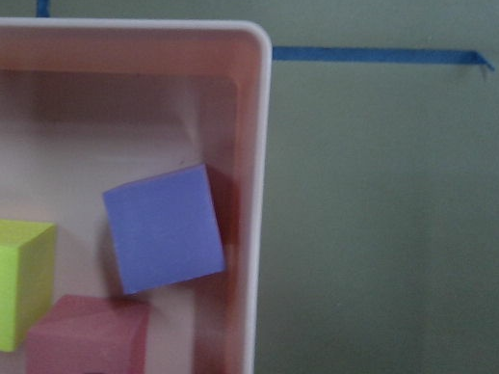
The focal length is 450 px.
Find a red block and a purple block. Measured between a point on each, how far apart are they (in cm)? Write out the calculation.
Red block: at (88, 334), depth ~ 26.7 cm
Purple block: at (165, 231), depth ~ 25.9 cm
Gap across the image ~ 7.9 cm
Depth gap = 26.7 - 25.9 = 0.8 cm
Distance = sqrt(gap across the image**2 + depth gap**2) = sqrt(7.9**2 + 0.8**2) = 7.9 cm
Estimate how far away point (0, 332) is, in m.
0.262
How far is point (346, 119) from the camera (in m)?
0.315
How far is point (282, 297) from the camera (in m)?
0.317
